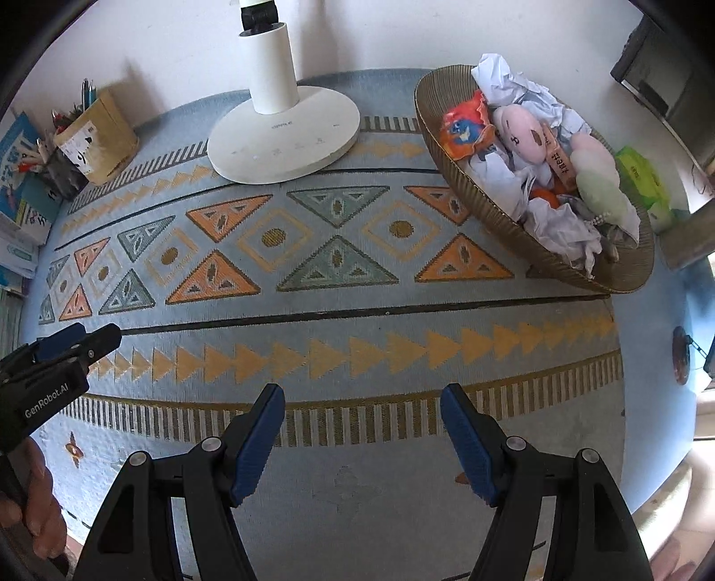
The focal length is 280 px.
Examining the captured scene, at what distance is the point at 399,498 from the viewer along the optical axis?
0.507 feet

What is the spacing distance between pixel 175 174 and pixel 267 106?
12.0 cm

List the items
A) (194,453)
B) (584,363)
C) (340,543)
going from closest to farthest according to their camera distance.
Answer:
1. (194,453)
2. (340,543)
3. (584,363)

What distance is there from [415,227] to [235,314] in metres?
0.15

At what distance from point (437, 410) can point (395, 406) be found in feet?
0.10

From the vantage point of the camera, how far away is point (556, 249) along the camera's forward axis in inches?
6.52

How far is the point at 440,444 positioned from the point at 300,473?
0.10 metres

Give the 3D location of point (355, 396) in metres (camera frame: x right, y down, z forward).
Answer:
(-0.002, 0.057, 0.174)

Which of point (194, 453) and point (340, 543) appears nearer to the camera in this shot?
point (194, 453)

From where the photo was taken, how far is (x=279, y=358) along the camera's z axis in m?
0.18

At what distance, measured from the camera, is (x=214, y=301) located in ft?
0.62

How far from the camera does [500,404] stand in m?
0.17

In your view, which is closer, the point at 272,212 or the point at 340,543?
the point at 340,543

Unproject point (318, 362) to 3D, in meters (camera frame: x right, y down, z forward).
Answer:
(-0.027, 0.035, 0.179)

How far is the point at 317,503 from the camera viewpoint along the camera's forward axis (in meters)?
0.15

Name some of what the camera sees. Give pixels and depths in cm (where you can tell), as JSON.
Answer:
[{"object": "mat", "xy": [358, 313], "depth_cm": 19.0}, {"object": "pink plush", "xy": [521, 134], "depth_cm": 15.9}, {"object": "orange packet", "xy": [465, 128], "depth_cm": 17.1}, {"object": "pale green plush", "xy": [601, 188]}]

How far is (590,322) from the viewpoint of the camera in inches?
7.66

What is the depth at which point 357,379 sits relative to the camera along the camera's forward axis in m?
0.18
